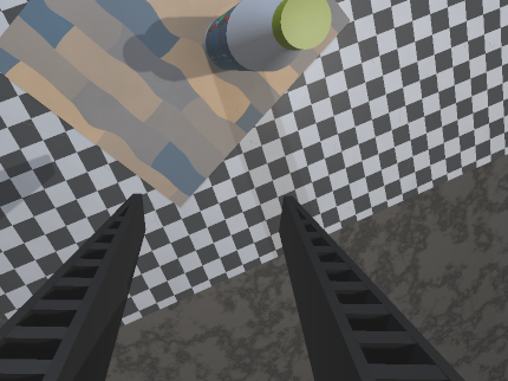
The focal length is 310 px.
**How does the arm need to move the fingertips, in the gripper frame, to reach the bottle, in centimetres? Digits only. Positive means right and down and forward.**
3.0, -5.7, 11.1

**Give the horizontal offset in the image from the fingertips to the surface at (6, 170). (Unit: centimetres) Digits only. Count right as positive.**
-22.2

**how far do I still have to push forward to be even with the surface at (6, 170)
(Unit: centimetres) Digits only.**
19.1

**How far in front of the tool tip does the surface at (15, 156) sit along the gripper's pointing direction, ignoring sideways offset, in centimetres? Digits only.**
19.6

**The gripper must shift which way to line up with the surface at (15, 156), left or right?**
left

